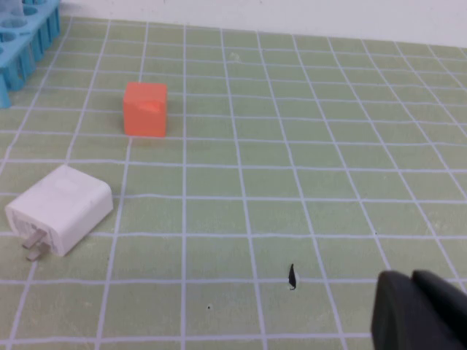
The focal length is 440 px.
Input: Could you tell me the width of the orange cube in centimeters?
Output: 3.7 cm
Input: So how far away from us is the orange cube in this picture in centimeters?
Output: 38.9 cm
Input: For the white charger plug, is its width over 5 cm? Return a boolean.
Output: true
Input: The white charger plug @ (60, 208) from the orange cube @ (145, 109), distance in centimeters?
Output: 13.3 cm
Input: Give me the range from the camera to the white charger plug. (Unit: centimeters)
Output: 29.1 cm
